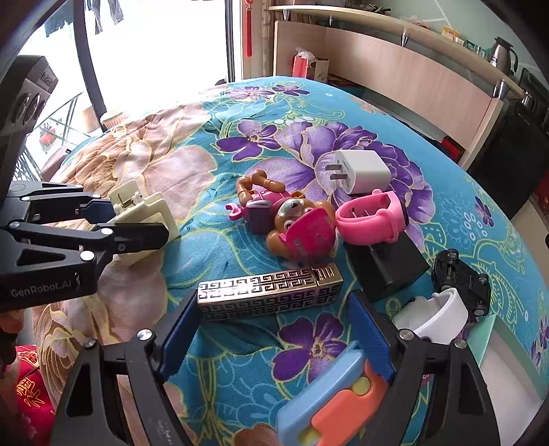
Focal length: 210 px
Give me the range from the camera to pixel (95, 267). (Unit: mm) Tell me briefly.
69 millimetres or so.

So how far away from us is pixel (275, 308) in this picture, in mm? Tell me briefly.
Roughly 114 millimetres.

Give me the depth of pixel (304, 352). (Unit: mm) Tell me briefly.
Estimated at 105 millimetres.

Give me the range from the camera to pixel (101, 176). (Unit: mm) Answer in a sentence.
The camera is 179 millimetres from pixel (101, 176).

